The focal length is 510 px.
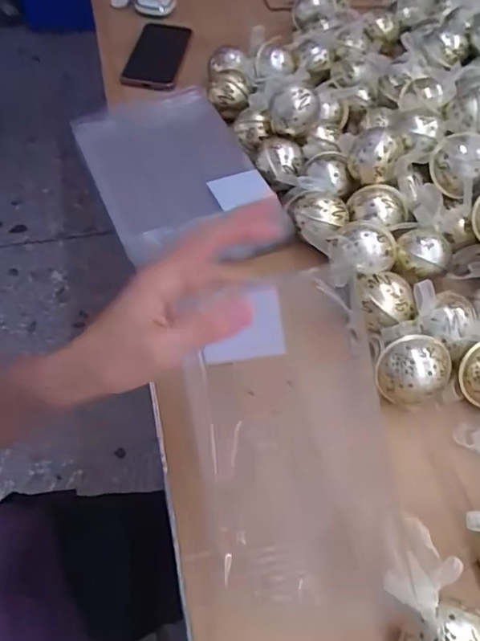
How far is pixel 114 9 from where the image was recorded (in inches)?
30.64

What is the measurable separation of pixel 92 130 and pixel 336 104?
28.1 cm

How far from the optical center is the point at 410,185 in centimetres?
51.8

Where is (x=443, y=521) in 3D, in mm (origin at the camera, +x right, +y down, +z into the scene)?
(149, 148, 374)

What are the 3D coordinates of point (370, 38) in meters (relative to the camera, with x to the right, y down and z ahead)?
(0.180, -0.390, 0.704)

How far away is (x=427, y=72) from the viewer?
0.541 metres

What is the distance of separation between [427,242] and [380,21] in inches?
16.45

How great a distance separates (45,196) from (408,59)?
1.316 metres

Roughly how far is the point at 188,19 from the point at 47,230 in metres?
0.940

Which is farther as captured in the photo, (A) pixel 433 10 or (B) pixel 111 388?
(A) pixel 433 10

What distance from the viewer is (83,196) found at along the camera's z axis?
1664 millimetres

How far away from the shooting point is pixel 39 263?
1531mm

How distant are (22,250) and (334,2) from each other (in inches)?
45.14

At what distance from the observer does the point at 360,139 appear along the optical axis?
0.491 metres

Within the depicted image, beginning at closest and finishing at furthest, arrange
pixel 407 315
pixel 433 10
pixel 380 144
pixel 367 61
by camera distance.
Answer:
pixel 407 315
pixel 380 144
pixel 367 61
pixel 433 10

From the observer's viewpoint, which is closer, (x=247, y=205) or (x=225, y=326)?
(x=225, y=326)

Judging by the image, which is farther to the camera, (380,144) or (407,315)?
(380,144)

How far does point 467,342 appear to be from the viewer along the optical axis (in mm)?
421

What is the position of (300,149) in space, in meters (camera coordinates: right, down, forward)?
(0.064, -0.181, 0.541)

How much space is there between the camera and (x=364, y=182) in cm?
50.8

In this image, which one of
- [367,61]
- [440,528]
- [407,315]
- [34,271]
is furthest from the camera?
[34,271]

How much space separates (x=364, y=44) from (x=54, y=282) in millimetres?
1105

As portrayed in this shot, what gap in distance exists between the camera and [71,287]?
4.951ft
